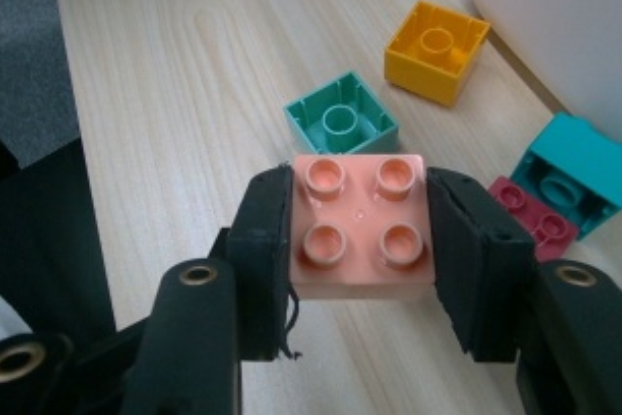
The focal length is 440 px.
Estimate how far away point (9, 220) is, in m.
0.262
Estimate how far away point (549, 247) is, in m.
0.146
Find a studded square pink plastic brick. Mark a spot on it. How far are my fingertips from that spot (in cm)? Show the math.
Where the fingertips would meet: at (355, 198), depth ~ 11.2 cm
Studded square pink plastic brick: at (358, 228), depth ~ 9.9 cm
Forward = object depth - fingertip depth = 9.9 - 11.2 = -1.3 cm
Right of the fingertips ~ 0.0 cm
Down from the fingertips ~ 0.6 cm
Straight-line distance = sqrt(forward**2 + right**2 + down**2) = sqrt((-1.3)**2 + 0.0**2 + 0.6**2) = 1.4 cm
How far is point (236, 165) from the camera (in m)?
0.185
